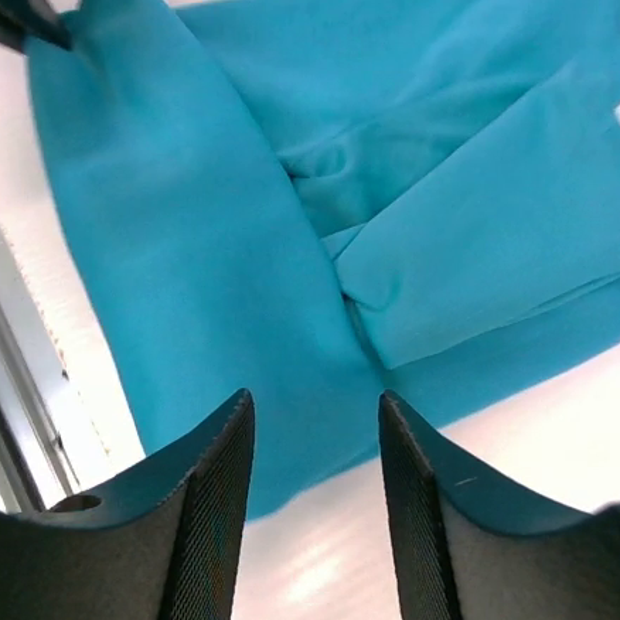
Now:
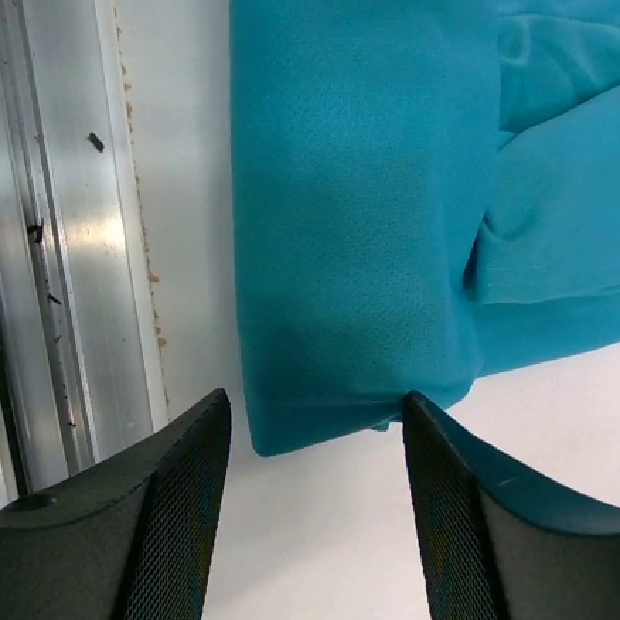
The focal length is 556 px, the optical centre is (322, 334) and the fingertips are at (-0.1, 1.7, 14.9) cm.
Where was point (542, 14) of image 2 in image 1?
[365, 122]
